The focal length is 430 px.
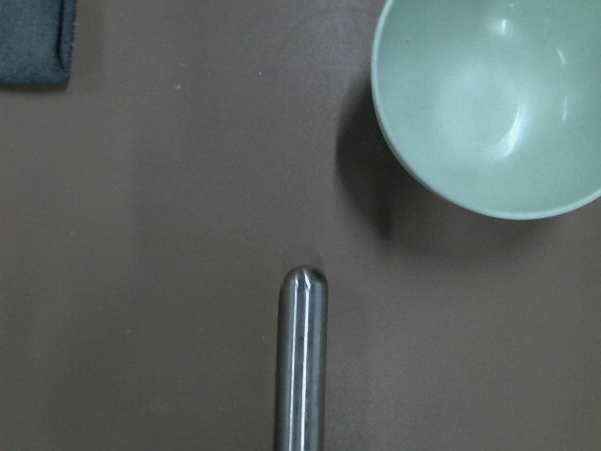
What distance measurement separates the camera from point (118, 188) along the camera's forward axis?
0.243 meters

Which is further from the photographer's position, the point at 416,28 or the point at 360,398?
the point at 360,398

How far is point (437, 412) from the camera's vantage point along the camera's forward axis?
0.247 meters

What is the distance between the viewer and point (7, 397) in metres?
0.241

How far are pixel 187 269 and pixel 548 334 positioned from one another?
21.0 centimetres

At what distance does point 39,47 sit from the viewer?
22.9 centimetres

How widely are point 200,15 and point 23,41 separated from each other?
0.311 ft

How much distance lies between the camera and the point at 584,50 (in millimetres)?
218

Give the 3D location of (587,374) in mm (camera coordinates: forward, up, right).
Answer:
(250, -87, 165)

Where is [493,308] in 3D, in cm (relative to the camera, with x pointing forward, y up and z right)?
(24.8, -4.8, 11.0)

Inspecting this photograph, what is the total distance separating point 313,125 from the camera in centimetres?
24.6

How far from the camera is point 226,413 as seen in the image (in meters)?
0.244

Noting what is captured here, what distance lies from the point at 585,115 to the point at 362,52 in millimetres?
120

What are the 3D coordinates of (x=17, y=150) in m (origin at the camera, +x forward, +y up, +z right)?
(0.242, 0.041, -0.159)

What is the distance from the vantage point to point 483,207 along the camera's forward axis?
0.630 ft

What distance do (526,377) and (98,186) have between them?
0.873 ft

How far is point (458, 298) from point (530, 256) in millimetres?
48

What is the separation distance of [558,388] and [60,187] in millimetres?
305

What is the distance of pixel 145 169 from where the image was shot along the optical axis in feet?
0.798

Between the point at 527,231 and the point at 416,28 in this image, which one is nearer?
the point at 416,28
